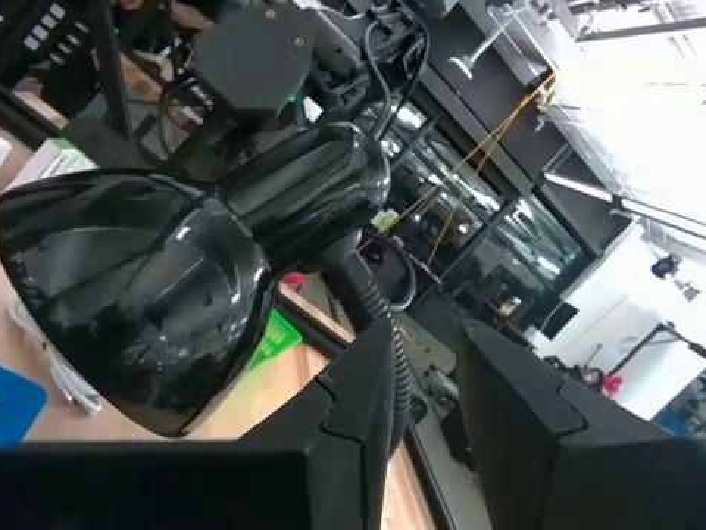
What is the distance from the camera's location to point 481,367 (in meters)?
0.089

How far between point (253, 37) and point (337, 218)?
0.139 metres

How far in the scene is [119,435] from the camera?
368 mm

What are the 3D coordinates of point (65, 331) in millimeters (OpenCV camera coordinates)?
(-102, 24, 179)

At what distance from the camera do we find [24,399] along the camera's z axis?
0.260 metres

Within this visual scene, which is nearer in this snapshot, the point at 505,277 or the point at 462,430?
the point at 462,430

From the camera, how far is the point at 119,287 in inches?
7.43

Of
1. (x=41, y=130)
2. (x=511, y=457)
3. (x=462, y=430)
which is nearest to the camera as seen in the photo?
(x=511, y=457)

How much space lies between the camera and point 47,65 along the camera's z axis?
1602mm

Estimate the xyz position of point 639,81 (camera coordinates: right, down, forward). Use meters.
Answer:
(2.019, -1.294, 3.197)

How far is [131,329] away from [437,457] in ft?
10.741

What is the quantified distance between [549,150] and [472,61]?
3.649ft

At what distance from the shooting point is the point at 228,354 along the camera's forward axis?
21.8cm

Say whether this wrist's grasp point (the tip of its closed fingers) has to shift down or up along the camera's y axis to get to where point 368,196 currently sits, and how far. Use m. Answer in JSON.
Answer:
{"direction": "up", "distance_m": 0.051}

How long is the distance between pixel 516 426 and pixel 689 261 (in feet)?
17.926

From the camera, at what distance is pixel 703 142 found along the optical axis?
301.4 cm

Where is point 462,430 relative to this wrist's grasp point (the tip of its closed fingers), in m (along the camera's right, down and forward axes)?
(0.795, 1.205, 3.386)

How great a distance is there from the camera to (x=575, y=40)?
3.321m

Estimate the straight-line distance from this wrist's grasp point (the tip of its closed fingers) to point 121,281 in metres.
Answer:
0.135

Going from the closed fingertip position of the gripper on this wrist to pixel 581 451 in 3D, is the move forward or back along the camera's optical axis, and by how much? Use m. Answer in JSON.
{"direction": "back", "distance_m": 0.052}

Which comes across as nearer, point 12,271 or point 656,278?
point 12,271

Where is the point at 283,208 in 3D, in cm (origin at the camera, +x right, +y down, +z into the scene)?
(-3.1, -2.6, 22.0)

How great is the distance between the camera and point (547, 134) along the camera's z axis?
4371mm

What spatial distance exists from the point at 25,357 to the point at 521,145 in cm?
456.4

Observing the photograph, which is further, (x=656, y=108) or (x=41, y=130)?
(x=656, y=108)

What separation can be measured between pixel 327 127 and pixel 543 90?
4.507m

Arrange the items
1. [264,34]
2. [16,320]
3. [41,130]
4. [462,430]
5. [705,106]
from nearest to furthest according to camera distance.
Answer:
[264,34] → [16,320] → [41,130] → [705,106] → [462,430]
